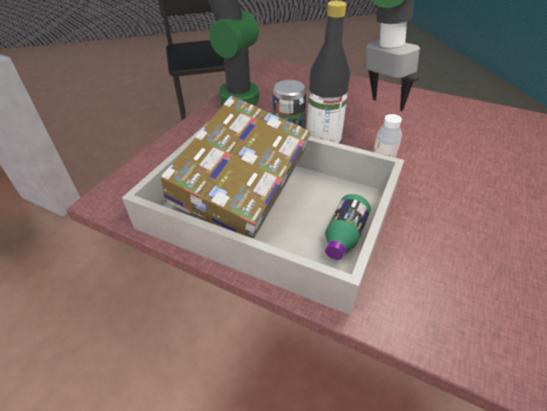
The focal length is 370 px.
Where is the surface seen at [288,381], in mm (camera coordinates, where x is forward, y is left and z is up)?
(1235, -51, -594)

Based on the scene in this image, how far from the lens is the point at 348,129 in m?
0.885

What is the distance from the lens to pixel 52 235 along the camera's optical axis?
5.636ft

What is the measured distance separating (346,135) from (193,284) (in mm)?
960

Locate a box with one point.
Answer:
(236, 167)

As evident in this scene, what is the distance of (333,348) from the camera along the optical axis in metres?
1.318

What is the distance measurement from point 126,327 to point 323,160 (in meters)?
1.070

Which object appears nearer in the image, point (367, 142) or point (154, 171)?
point (154, 171)

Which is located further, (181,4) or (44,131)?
(181,4)

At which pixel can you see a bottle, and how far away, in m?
[329,80], 0.665 m

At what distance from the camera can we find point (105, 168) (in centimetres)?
208.8

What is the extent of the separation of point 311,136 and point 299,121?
0.040m

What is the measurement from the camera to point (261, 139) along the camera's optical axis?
616 millimetres

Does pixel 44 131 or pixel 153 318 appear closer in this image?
pixel 153 318

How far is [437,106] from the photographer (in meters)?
0.963

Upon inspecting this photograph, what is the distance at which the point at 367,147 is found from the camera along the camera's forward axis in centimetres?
83.0

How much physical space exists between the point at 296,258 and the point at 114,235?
0.353 metres

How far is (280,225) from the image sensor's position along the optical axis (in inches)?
25.73

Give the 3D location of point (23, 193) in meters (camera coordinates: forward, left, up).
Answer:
(1.853, 1.267, 0.063)
